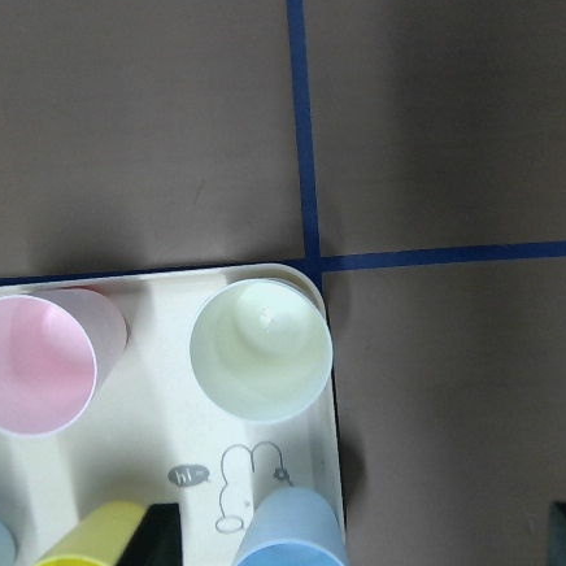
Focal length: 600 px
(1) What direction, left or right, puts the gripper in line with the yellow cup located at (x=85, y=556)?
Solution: left
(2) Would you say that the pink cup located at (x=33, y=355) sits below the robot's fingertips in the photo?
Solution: no
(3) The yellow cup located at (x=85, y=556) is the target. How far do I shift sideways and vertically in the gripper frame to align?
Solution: left by 15 cm, then down by 10 cm
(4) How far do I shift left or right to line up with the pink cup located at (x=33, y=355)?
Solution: left by 19 cm
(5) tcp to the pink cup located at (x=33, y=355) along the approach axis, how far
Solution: around 21 cm
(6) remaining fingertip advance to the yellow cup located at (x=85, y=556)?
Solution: around 16 cm
